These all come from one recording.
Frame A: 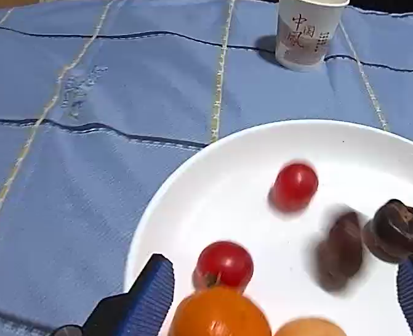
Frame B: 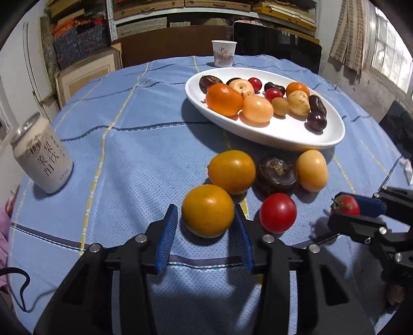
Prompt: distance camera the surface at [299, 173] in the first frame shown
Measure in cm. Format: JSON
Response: {"estimate_cm": 22.9}

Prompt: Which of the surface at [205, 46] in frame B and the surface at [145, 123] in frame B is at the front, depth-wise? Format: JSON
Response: {"estimate": "surface at [145, 123] in frame B"}

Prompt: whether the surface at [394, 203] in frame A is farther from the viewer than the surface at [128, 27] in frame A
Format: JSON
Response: {"estimate": false}

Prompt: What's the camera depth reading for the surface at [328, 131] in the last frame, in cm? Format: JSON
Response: {"estimate_cm": 18.1}

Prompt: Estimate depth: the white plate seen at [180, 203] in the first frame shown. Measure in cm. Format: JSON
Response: {"estimate_cm": 21.7}

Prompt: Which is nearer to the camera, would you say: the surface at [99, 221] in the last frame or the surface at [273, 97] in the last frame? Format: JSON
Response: {"estimate": "surface at [99, 221] in the last frame"}

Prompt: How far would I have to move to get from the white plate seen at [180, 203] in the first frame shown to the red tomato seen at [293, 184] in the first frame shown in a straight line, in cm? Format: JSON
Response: {"estimate_cm": 7.0}

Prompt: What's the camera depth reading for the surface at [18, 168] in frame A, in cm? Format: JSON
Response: {"estimate_cm": 26.8}

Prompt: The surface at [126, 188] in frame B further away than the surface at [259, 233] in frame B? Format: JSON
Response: {"estimate": true}

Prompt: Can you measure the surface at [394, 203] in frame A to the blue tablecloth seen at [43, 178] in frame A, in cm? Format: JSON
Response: {"estimate_cm": 24.6}

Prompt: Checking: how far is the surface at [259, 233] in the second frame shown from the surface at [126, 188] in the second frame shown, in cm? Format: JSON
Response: {"estimate_cm": 12.3}

